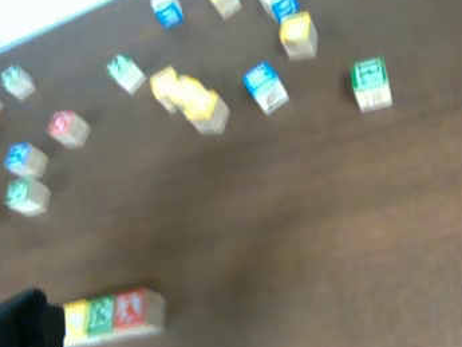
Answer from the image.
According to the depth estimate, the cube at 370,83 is 0.387 m from the camera.
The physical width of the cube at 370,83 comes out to 0.031 m.
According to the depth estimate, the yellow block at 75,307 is 0.392 m from the camera.
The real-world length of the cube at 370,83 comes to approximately 0.045 m.
